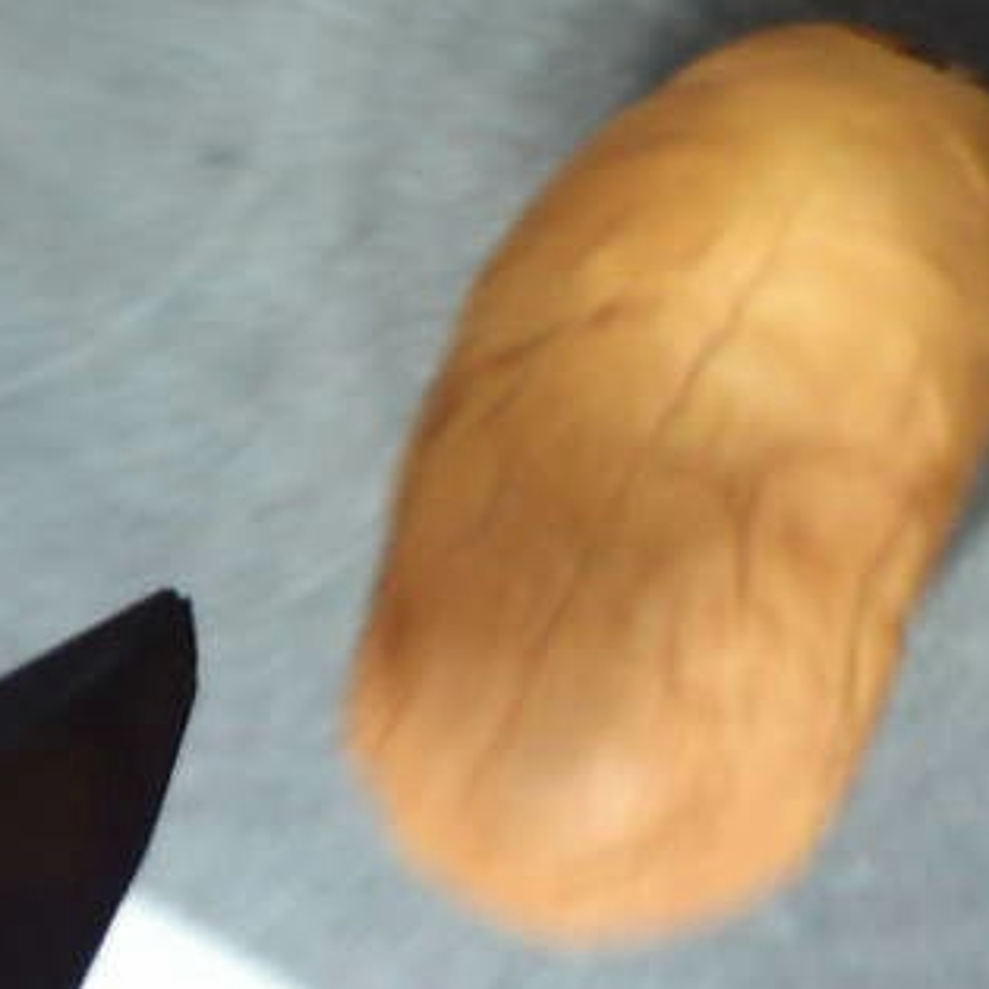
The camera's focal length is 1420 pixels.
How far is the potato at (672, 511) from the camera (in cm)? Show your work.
True span: about 8.2 cm
Endpoints: (483, 912), (895, 41)
Span in the image = sqrt((895 - 483)^2 + (912 - 41)^2) = 964 px
Depth = focal length * true span / span in the image = 1420 * 8.2 / 964 = 12.1 cm
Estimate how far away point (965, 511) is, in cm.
16.0
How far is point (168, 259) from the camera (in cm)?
16.7
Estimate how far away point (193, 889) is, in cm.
19.6
